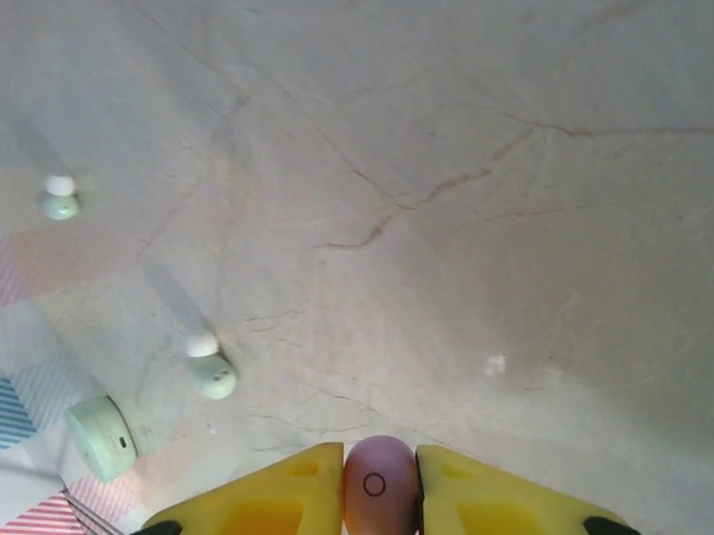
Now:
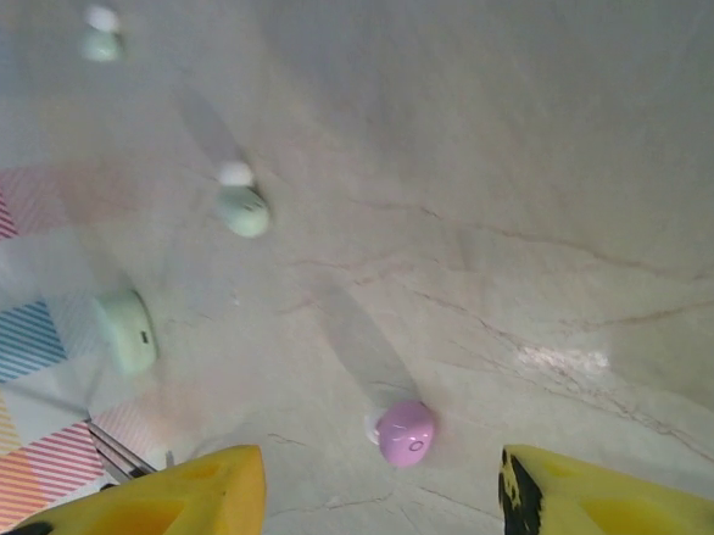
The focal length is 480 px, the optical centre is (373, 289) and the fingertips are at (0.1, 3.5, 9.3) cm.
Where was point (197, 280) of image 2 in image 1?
[172, 405]
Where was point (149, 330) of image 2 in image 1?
[127, 435]
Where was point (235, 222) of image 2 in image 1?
[206, 389]
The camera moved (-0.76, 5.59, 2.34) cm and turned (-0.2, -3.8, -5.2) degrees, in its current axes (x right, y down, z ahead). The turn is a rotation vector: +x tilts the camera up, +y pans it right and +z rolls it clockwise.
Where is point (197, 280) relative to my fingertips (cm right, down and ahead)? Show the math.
In image 1: (172, 405)
Lens distortion: small
Without the rotation = (172, 405) rotated by (0.2, 3.8, 5.2) degrees = (199, 384)
Disparity in y = 384 − 280 = 104 px
Pixels from centre = 384 − 289 = 95 px
Depth = (focal length × move down − pixels from centre × move ahead) ÷ disparity = (480 × 5.59 − 95 × 2.34) ÷ 104 = (2683.2 − 222.3) ÷ 104 = 2460.9 ÷ 104 = 23.7 cm
Right of the camera = (x − centre x) × depth ÷ focal length = (197 − 373) × 23.7 ÷ 480 = -8.7 cm
Down from the camera = (y − centre y) × depth ÷ focal length = (280 − 289) × 23.7 ÷ 480 = -0.4 cm
Offset = (right, down, depth) − fingertips = (-8.7, -0.4, 23.7) − (0.1, 3.5, 9.3) = (-8.8, -3.9, 14.4) cm
Between the fingers? no
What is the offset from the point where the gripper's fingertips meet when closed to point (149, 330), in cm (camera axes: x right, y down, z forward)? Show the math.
In image 1: (127, 435)
Lens distortion: small
Without the rotation = (127, 435) rotated by (0.2, 3.8, 5.2) degrees = (155, 408)
Disparity in y = 408 − 330 = 78 px
Pixels from centre = 408 − 289 = 119 px
Depth = (focal length × move down − pixels from centre × move ahead) ÷ disparity = (480 × 5.59 − 119 × 2.34) ÷ 78 = (2683.2 − 278.46) ÷ 78 = 2404.74 ÷ 78 = 30.8 cm
Right of the camera = (x − centre x) × depth ÷ focal length = (149 − 373) × 30.8 ÷ 480 = -14.4 cm
Down from the camera = (y − centre y) × depth ÷ focal length = (330 − 289) × 30.8 ÷ 480 = 2.6 cm
Offset = (right, down, depth) − fingertips = (-14.4, 2.6, 30.8) − (0.1, 3.5, 9.3) = (-14.5, -0.9, 21.5) cm
Between the fingers? no
